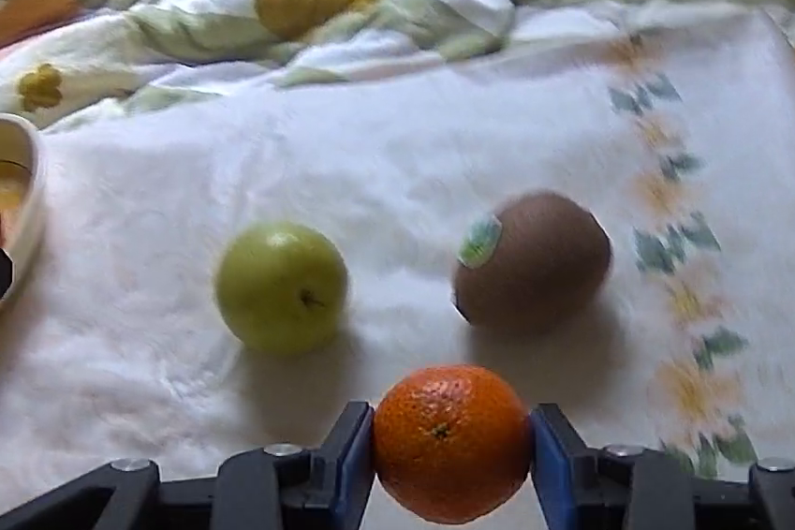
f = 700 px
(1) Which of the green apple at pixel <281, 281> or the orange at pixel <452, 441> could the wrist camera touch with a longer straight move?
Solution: the green apple
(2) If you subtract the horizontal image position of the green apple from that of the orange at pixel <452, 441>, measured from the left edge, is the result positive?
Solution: yes
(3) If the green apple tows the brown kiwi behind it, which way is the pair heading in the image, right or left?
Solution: left
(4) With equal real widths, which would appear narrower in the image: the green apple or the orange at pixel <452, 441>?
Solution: the green apple
